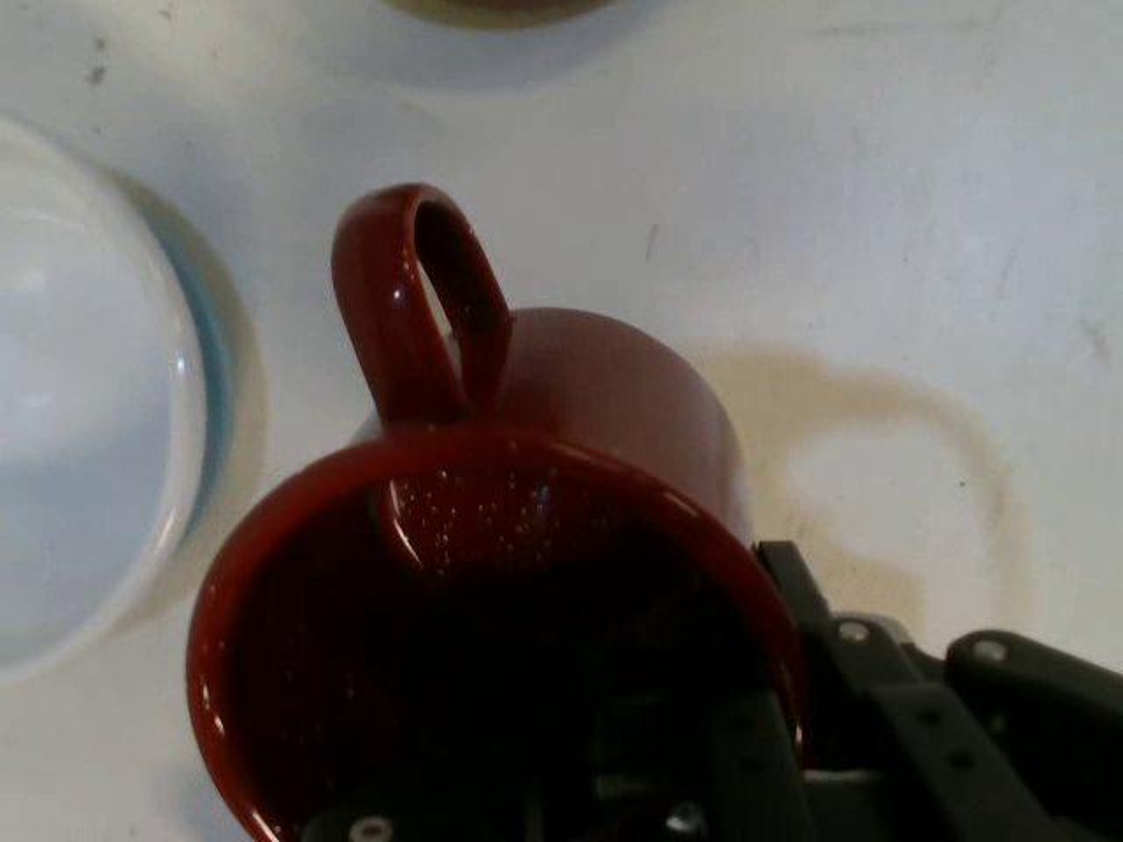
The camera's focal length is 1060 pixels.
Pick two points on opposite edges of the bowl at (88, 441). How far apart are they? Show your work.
Real size ≈ 10.9 cm
Edge pixels: (103, 179), (103, 627)
Size in the image = 627 - 179 = 448 px
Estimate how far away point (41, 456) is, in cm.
32.7
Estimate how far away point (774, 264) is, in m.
0.289
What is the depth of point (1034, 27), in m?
0.273
